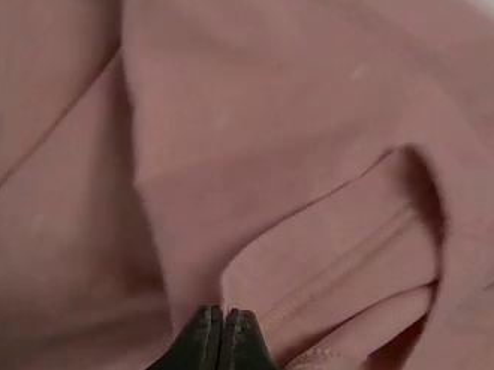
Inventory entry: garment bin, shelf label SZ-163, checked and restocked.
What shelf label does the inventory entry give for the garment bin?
The shelf label given is SZ-163.
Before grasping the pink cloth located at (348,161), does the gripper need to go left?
nope
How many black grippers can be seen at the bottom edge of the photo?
Just one
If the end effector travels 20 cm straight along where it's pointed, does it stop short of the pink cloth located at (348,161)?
nope
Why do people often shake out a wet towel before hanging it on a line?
Shaking it out loosens creases and helps it dry more evenly.
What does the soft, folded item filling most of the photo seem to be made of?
It seems to be made of fabric.
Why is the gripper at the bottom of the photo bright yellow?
It isn't yellow; it's black.
